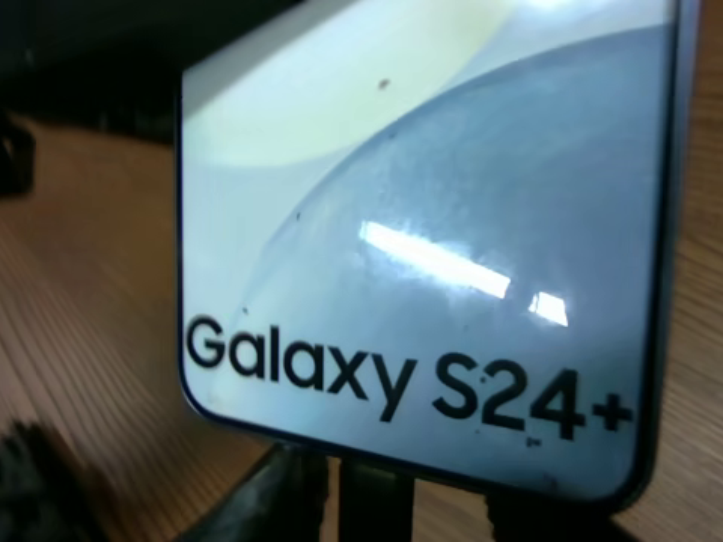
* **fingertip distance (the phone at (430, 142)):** 2.4 in.
